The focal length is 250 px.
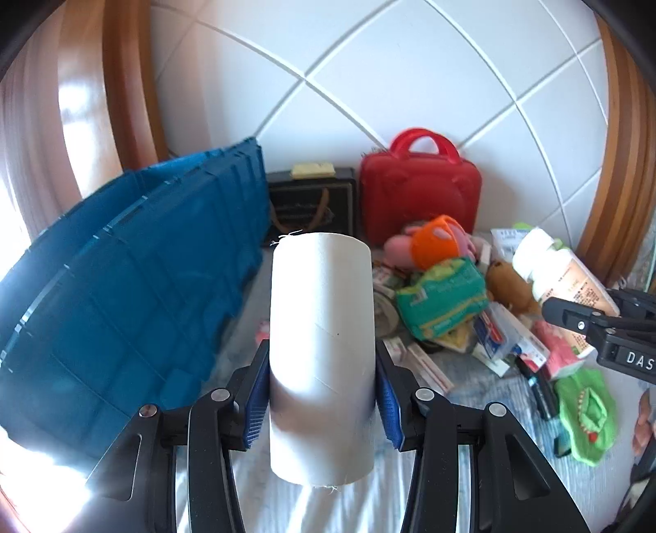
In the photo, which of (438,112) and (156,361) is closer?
(156,361)

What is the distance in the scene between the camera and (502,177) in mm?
580

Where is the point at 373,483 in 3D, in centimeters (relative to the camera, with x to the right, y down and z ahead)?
(6.3, 25.1, 23.4)

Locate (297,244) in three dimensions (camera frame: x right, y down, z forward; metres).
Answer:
(-0.011, -0.015, 0.106)

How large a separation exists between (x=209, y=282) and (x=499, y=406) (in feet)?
1.042

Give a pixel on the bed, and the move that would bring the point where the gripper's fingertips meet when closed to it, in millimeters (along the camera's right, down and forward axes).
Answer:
(484, 393), offset (250, 142, 176)

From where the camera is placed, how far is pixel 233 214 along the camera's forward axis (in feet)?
1.167

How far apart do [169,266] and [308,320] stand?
20.5 centimetres

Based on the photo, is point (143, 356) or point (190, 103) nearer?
point (143, 356)

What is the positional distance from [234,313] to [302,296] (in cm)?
30.7

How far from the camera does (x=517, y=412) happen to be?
0.265 meters

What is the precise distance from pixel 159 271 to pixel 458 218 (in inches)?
22.92

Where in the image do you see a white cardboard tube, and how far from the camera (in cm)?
(322, 347), 9.0 cm

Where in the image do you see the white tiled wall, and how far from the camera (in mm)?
(370, 74), 471 mm

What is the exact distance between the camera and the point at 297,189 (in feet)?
1.833

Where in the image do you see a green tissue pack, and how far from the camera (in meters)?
(445, 294), 0.340 meters

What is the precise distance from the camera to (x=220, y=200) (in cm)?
31.8

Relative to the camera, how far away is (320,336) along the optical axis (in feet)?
0.299

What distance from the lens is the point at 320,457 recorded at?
7.8cm

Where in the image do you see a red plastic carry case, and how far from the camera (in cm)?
(421,188), 49.3 cm

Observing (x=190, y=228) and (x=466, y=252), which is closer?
(x=190, y=228)

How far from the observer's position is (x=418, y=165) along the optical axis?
1.575 ft

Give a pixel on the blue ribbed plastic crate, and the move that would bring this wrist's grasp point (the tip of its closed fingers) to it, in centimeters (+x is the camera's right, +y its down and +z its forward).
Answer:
(135, 287), offset (-16.7, -2.8, 5.1)
